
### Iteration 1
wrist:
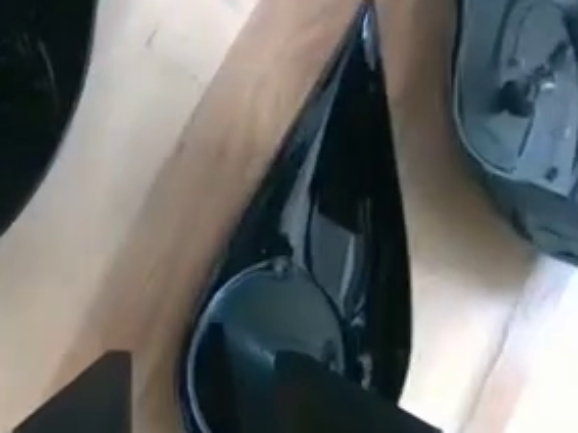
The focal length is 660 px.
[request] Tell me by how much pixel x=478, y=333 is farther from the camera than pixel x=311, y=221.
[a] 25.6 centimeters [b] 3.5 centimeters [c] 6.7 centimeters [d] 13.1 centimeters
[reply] b

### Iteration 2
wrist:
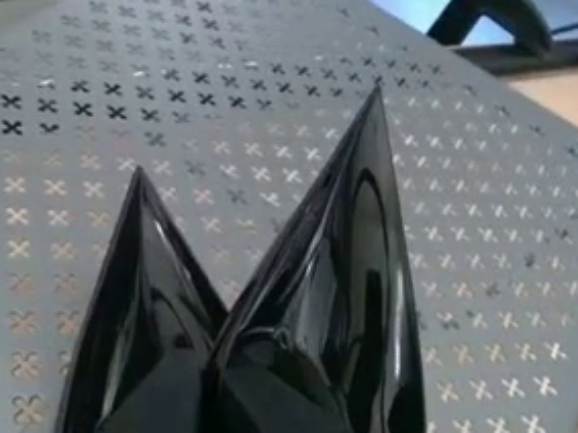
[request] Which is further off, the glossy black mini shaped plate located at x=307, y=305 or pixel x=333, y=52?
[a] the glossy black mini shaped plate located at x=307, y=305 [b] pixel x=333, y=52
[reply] b
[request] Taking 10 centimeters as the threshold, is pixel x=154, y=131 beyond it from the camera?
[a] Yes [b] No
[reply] a
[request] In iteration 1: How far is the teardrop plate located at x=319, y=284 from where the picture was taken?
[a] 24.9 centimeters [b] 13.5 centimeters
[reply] b

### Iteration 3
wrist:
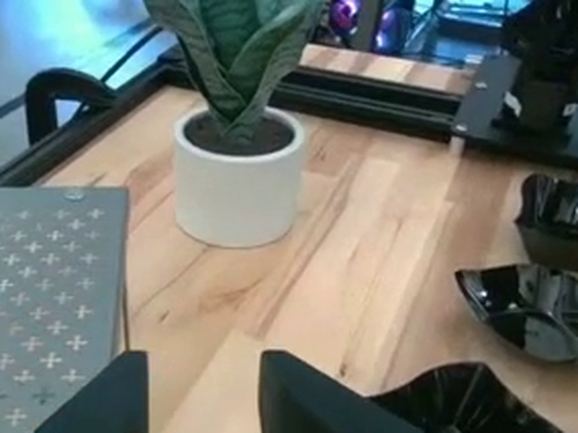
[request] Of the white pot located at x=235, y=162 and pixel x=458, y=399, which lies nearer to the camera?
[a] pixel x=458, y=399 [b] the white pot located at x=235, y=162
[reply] a
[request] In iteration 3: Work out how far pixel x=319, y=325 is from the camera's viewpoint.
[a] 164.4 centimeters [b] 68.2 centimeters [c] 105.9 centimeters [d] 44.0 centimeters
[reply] d
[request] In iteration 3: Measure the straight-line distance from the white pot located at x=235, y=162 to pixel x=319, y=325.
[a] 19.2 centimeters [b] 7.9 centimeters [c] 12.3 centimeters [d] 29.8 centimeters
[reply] c

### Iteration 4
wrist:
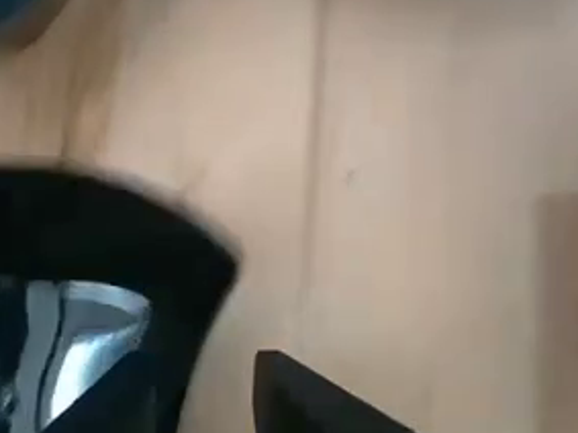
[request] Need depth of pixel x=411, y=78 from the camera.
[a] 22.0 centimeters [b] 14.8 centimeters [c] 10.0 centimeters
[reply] b
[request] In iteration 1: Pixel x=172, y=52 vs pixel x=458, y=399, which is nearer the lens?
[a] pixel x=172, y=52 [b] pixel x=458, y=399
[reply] a
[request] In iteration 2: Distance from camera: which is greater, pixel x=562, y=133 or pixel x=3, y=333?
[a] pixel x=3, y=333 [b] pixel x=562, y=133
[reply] b
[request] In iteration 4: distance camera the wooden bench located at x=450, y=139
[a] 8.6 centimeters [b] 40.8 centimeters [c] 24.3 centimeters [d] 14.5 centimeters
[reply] d
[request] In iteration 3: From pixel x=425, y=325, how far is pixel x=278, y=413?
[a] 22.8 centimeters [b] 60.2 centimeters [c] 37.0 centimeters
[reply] c
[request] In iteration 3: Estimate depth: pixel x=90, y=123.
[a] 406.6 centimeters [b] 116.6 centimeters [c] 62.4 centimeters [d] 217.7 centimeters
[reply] c
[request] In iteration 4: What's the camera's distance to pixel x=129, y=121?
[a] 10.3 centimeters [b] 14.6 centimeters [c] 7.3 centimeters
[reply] b
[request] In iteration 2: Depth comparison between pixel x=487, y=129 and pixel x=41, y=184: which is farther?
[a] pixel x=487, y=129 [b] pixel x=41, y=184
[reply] a
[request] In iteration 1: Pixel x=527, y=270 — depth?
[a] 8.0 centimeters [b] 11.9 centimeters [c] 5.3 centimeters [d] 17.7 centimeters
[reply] d
